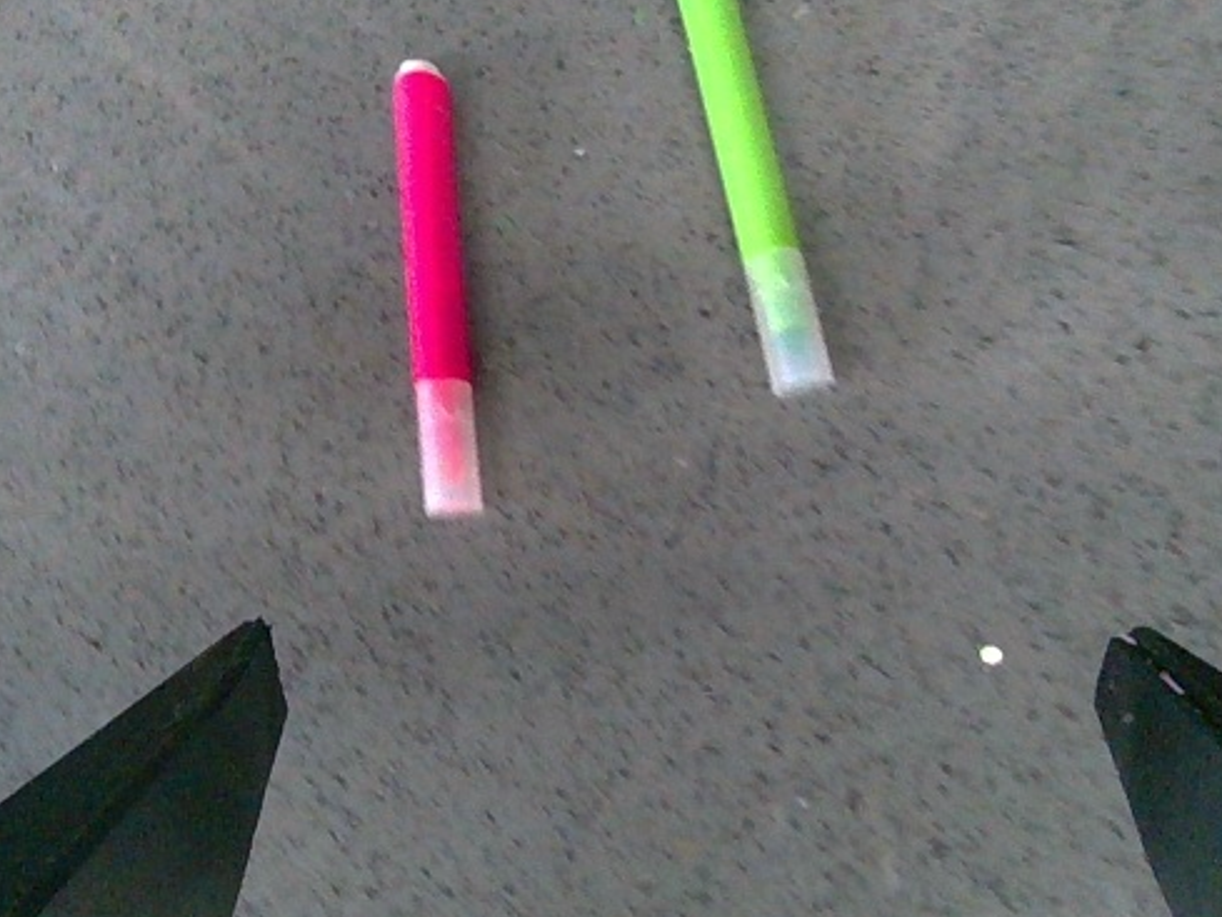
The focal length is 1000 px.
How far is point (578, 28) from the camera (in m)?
0.294
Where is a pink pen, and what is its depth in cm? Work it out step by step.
Pixel: (423, 106)
Endpoints: (418, 60), (453, 513)
Size in pixels = sqrt((453 - 418)^2 + (513 - 60)^2) = 454 px
True size ≈ 13.2 cm
Depth = focal length * true size / size in pixels = 1000 * 13.2 / 454 = 29.1 cm
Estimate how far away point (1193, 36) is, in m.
0.256
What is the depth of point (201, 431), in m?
0.293
